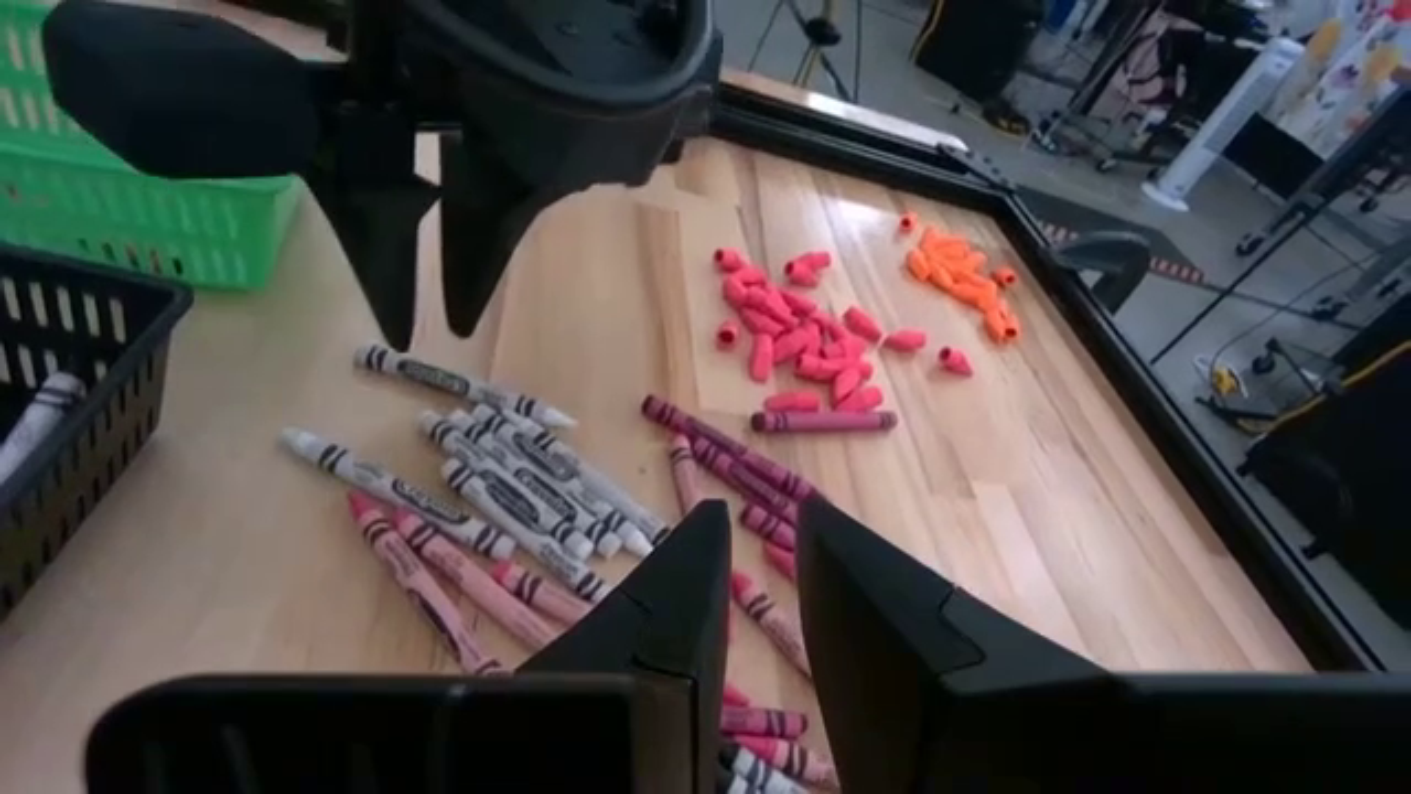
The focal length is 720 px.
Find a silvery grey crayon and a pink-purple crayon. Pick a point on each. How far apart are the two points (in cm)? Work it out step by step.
Silvery grey crayon: pixel (364, 475), depth ≈ 23.9 cm
Pink-purple crayon: pixel (772, 420), depth ≈ 32.5 cm
Offset in the image plane ≈ 14.5 cm
Depth offset = 32.5 - 23.9 = 8.6 cm
Distance = √(offset in the image plane² + depth offset²) = √(14.5² + 8.6²) = 16.9 cm
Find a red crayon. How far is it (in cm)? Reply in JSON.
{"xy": [393, 552], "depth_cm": 22.1}
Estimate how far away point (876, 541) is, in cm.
8.9
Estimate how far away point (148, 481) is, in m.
0.218
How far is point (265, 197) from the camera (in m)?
0.252
